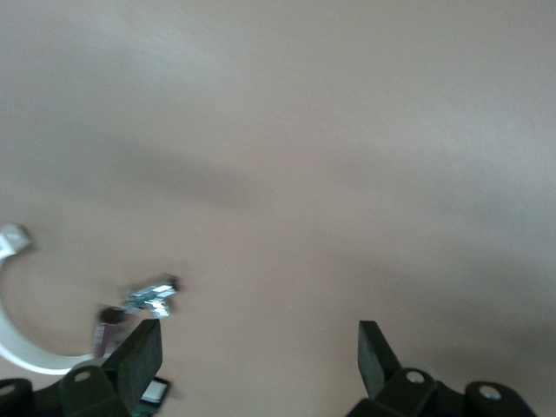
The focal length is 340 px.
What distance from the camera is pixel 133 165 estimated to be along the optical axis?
0.334 metres

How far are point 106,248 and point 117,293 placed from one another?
0.055m

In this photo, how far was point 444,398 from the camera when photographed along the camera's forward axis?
0.101 m

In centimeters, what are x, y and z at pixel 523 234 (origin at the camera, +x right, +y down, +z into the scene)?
(23.4, 2.1, 32.1)

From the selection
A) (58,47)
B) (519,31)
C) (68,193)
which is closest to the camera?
(519,31)

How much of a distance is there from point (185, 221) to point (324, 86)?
0.620ft

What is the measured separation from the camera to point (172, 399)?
41.5 cm

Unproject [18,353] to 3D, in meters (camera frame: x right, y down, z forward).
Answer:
(-0.310, 0.167, 0.396)

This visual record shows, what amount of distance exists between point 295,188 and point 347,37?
0.139 m

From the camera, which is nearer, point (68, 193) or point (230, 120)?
point (230, 120)

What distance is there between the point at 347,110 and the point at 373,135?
3.4 cm

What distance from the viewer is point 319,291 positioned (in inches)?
14.05

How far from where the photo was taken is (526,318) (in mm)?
346

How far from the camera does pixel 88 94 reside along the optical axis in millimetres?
318

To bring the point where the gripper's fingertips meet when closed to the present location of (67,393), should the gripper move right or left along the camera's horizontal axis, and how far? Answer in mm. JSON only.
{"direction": "left", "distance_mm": 53}

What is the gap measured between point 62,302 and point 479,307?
46.2 cm

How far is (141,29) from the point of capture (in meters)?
0.298

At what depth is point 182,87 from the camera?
309mm

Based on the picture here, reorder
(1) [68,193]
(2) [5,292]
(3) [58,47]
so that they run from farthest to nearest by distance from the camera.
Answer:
(2) [5,292] > (1) [68,193] > (3) [58,47]

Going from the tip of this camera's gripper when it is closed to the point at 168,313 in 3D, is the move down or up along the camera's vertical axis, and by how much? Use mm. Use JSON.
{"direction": "down", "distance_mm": 49}

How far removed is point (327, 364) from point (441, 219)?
0.204 meters

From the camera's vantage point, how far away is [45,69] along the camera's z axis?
314 millimetres

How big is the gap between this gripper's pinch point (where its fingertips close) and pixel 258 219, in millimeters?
184

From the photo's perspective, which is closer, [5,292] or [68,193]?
[68,193]

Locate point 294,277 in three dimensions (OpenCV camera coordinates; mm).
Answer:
(14, 69, 355)

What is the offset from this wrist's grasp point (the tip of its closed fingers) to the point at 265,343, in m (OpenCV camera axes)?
(-0.007, 0.087, 0.217)

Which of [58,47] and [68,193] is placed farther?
[68,193]
